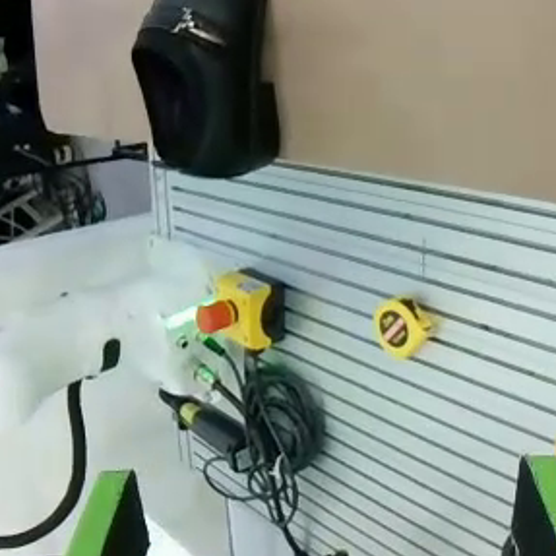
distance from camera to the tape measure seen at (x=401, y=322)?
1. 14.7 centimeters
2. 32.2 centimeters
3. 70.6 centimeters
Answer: 3.
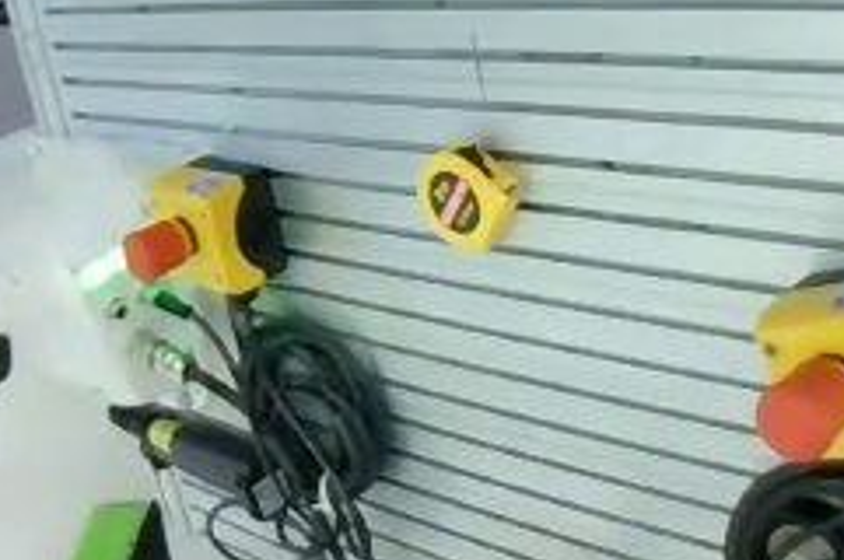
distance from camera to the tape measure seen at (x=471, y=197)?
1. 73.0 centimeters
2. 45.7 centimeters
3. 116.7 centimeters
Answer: 1.
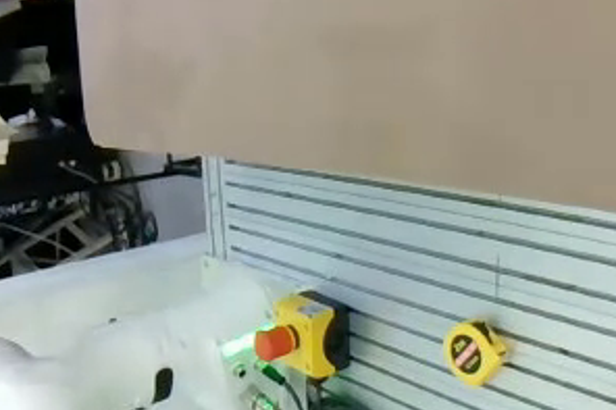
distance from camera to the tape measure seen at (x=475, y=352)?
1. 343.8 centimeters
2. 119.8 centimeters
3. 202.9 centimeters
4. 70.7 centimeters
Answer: 4.
